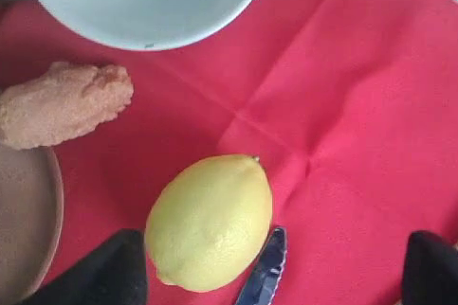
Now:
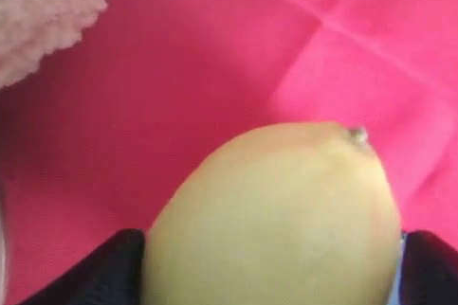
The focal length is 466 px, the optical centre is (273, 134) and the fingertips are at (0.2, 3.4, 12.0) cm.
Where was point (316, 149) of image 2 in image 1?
[237, 163]
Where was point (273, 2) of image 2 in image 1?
[212, 105]
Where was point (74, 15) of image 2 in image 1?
[115, 106]
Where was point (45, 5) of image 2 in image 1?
[104, 99]
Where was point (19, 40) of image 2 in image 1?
[90, 115]
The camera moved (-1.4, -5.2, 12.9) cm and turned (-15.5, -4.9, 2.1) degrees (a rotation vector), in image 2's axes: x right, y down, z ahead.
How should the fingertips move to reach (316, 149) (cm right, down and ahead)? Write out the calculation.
Same point in image 1: (237, 163)
Lens distortion: small
With the camera's turn undone = (237, 163) rotated by (15.5, 4.9, -2.1) degrees = (276, 36)
Shift in y = 36 - 149 = -113 px
Pixels from centre = 36 - 134 = -98 px
Depth = (focal length · move down - pixels from centre · move ahead) / shift = (466 · (-5.2) - (-98) · 12.9) / (-113) = (-2423.2 - (-1264.2)) / (-113) = -1159 / (-113) = 10.3 cm
Right of the camera = (x - centre x) · depth / focal length = (316 - 273) · 10.3 / 466 = 1.0 cm
Down from the camera = (y - centre y) · depth / focal length = (149 - 134) · 10.3 / 466 = 0.3 cm
From the fingertips = (right, down, depth) - fingertips = (1.0, 0.3, 10.3) - (0.2, 3.4, 12.0) = (0.8, -3.1, -1.7) cm
If I closed now, would that point be between the fingertips? no
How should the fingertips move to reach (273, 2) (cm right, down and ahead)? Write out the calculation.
Same point in image 1: (212, 105)
Lens distortion: small
With the camera's turn undone = (212, 105) rotated by (15.5, 4.9, -2.1) degrees = (247, -25)
Shift in y = -25 - 2 = -27 px
Pixels from centre = -25 - 134 = -159 px
Depth = (focal length · move down - pixels from centre · move ahead) / shift = (466 · (-5.2) - (-159) · 12.9) / (-27) = (-2423.2 - (-2051.1)) / (-27) = -372.1 / (-27) = 13.8 cm
Right of the camera = (x - centre x) · depth / focal length = (273 - 273) · 13.8 / 466 = 0.0 cm
Down from the camera = (y - centre y) · depth / focal length = (2 - 134) · 13.8 / 466 = -3.9 cm
From the fingertips = (right, down, depth) - fingertips = (0.0, -3.9, 13.8) - (0.2, 3.4, 12.0) = (-0.2, -7.3, 1.8) cm
If I closed now, would that point be between the fingertips? no
